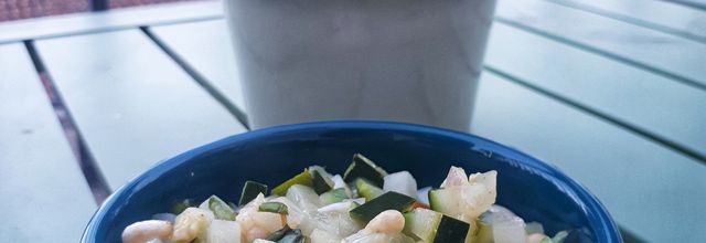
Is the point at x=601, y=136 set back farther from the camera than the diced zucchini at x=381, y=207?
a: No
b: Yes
b
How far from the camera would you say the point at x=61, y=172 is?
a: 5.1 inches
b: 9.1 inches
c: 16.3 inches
c
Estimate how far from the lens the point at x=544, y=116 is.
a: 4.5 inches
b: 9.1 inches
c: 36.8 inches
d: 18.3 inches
d
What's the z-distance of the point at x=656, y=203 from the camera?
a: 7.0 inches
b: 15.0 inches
b
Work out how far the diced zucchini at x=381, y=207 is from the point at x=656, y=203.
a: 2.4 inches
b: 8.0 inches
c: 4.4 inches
c
